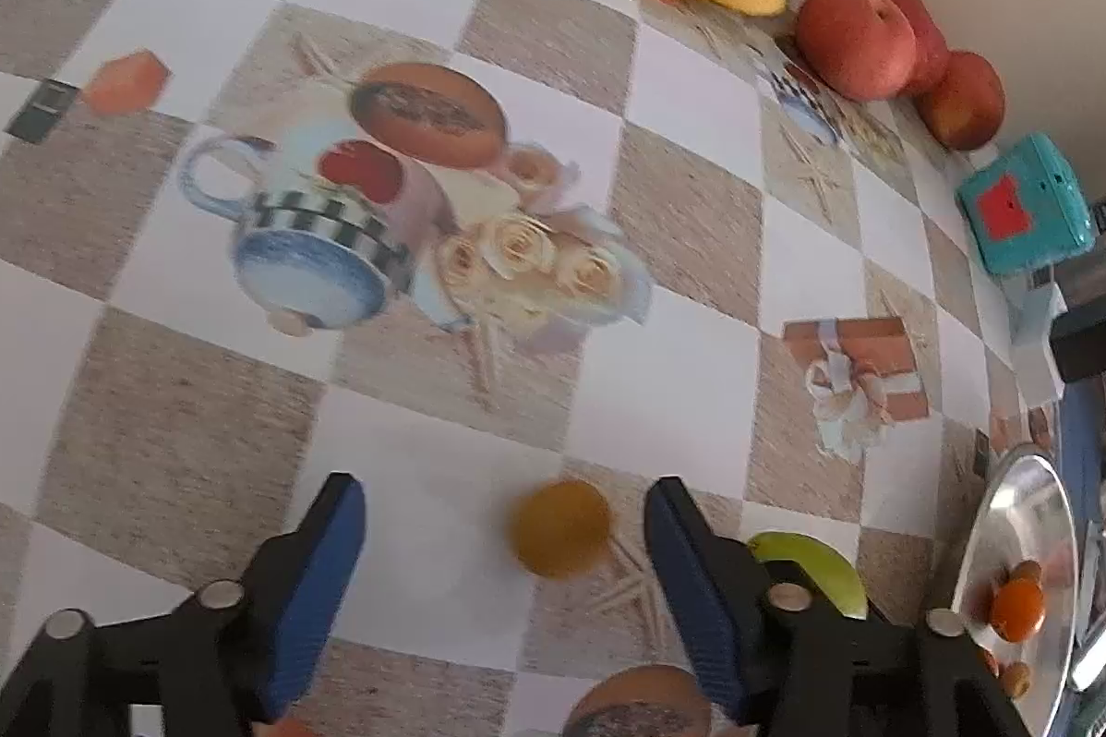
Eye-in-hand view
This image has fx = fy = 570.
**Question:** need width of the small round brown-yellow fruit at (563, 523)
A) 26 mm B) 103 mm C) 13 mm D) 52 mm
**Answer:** A

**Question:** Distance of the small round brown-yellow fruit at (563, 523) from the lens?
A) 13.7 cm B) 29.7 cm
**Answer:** A

